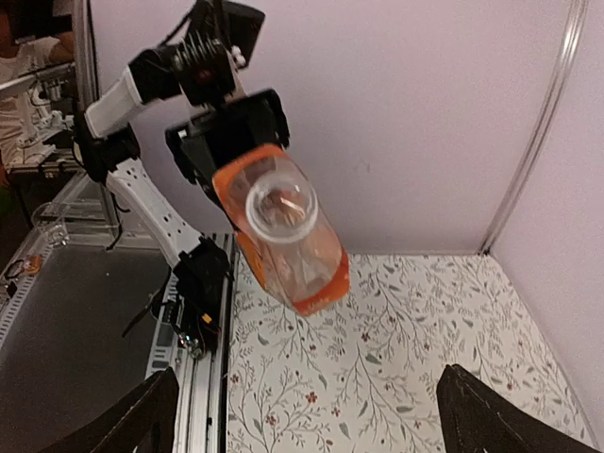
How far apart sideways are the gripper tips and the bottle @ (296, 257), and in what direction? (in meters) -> left: 0.004
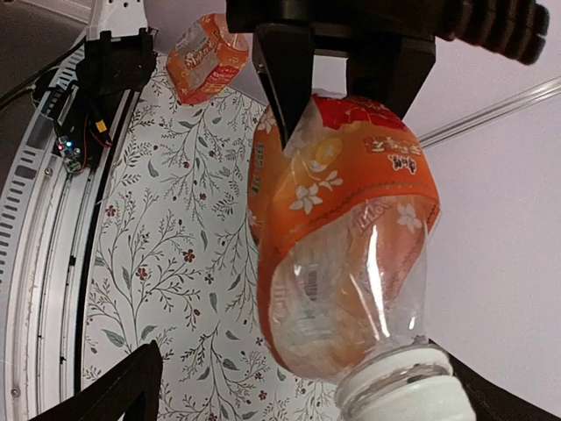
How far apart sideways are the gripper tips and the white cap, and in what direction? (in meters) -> right: 0.026
